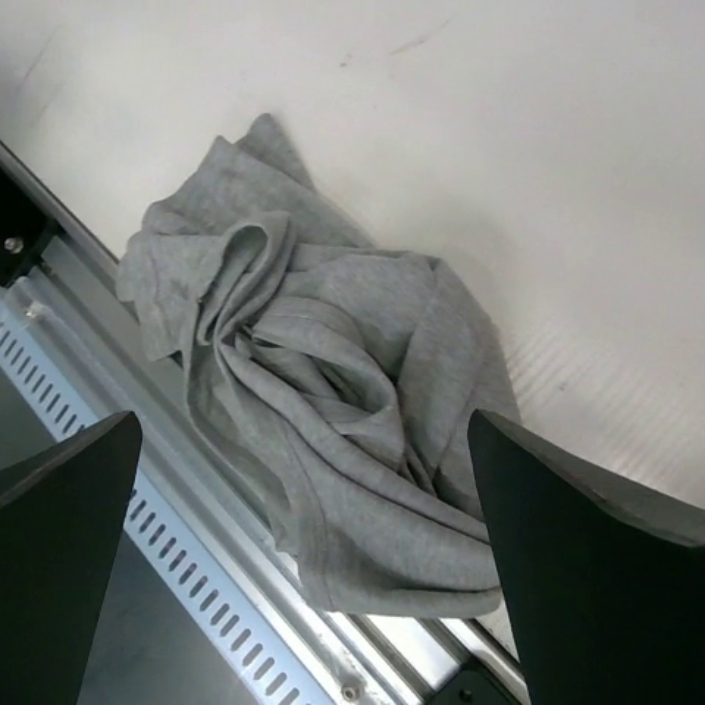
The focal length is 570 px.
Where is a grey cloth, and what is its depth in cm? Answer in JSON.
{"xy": [340, 360], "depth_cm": 27.8}
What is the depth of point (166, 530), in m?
0.377
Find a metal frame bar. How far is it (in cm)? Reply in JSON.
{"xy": [62, 315], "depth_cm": 43.5}
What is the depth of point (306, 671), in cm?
33.0
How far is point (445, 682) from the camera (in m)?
0.301
